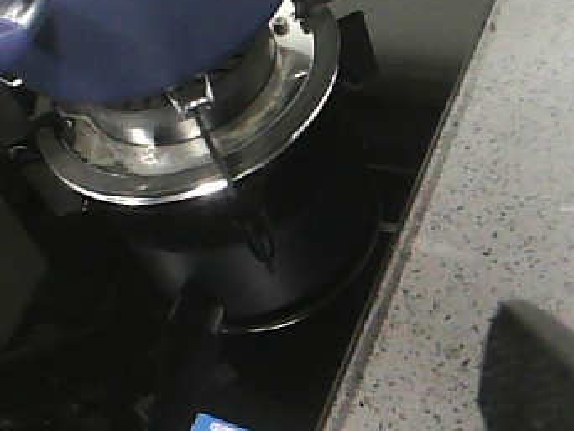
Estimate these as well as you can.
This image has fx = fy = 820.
- point 262,316 observed depth: 0.353m
- 3D distance between point 262,316 and point 286,415: 0.046m
- point 408,304 camera depth: 0.345m
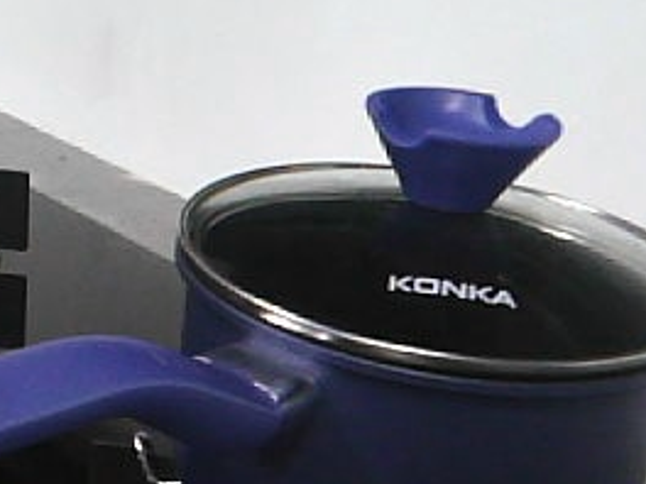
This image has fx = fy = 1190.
- point 253,99 observed depth: 0.826m
- 3D distance between point 245,40 and point 365,475: 0.541m
- point 33,23 camera depth: 0.989m
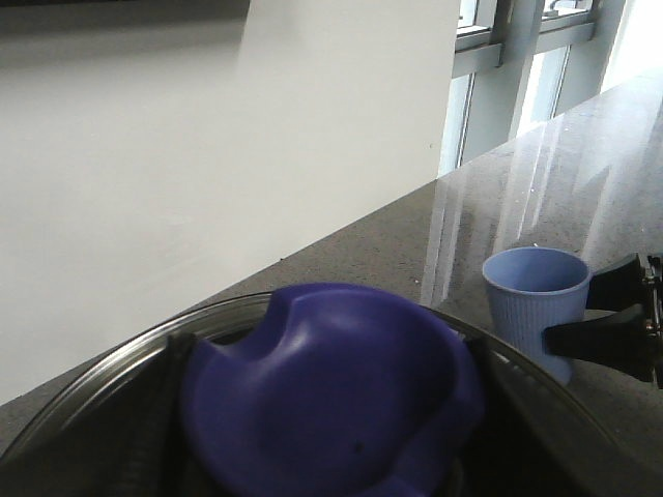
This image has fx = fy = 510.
- point 645,101 observed depth: 1.348m
- 3D distance between the white wall @ 207,156 and the blue knob @ 332,392: 0.415m
- the blue knob @ 332,392 camera depth: 0.112m
